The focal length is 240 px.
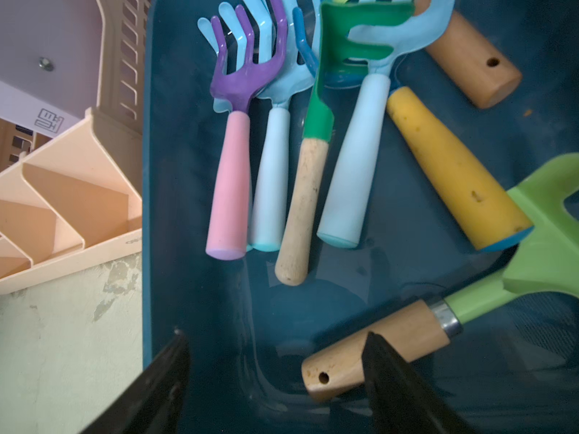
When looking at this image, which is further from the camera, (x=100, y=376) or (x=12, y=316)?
(x=12, y=316)

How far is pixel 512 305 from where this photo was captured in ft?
0.442

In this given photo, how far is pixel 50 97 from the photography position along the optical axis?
0.156 meters

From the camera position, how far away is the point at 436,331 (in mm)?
126

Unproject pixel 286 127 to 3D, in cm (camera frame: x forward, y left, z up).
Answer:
(18.9, 0.3, 6.5)

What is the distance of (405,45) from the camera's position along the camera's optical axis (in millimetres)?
153

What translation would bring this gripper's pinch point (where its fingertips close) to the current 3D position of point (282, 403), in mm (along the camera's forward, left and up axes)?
(67, 1, -65)

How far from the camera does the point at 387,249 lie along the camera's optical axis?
0.523 ft

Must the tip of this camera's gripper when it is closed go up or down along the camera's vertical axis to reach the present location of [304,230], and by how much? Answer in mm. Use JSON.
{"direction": "up", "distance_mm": 42}

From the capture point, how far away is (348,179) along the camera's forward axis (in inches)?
5.84

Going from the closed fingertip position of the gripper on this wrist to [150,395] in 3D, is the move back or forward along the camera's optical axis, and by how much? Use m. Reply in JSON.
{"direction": "back", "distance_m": 0.028}

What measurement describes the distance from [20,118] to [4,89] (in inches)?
0.65

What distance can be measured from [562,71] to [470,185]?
0.076 metres

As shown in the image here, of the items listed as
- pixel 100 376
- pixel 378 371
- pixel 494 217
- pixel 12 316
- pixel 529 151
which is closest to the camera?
pixel 378 371

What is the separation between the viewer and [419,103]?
0.153m

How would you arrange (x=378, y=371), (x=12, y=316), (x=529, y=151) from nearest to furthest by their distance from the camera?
(x=378, y=371), (x=529, y=151), (x=12, y=316)

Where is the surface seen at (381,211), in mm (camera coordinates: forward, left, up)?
(165, -60, 3)

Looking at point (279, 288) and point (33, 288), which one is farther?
point (33, 288)

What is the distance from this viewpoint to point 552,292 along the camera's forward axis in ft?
0.430

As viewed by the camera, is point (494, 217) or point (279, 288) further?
point (279, 288)

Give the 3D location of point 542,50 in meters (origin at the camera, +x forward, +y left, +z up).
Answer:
(0.141, -0.139, 0.086)

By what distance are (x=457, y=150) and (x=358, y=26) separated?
8.2 centimetres

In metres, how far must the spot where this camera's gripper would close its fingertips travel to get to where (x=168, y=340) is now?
0.077

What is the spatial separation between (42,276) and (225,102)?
0.885 ft

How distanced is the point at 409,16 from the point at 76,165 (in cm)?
25.2

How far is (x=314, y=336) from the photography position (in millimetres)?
165

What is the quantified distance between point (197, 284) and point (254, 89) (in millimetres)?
148
